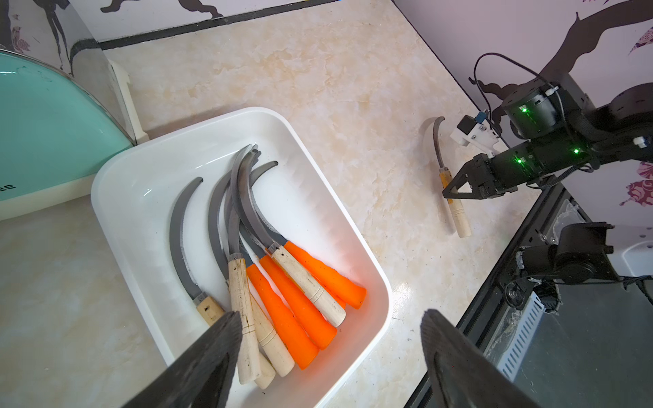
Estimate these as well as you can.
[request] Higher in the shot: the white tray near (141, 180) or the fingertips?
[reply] the white tray near (141, 180)
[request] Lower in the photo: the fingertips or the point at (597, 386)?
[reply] the point at (597, 386)
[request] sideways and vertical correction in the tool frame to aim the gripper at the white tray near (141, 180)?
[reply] 9.6 inches left and 1.2 inches down
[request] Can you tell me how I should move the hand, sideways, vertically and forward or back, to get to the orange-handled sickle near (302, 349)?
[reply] 1.3 inches left, 8.5 inches down and 4.7 inches forward
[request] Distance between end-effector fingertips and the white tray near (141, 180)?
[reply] 12.7 inches
